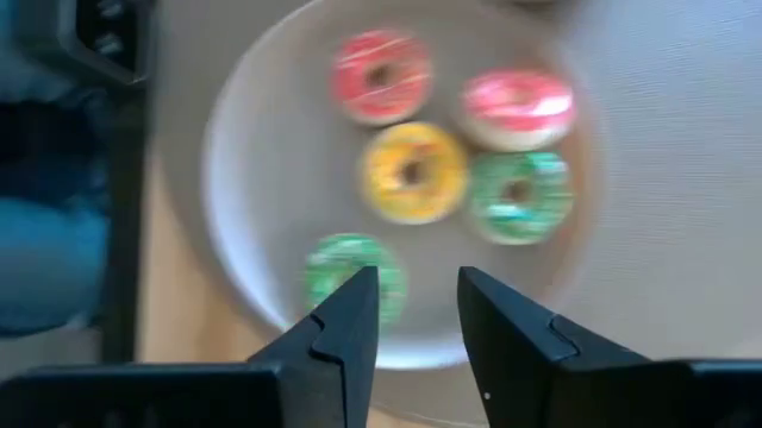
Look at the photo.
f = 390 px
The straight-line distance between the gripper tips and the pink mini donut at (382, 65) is 12.9cm.
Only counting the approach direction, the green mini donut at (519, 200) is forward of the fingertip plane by 8.6cm.
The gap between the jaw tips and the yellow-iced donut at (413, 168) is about 9.4cm.
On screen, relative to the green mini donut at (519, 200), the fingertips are lower.
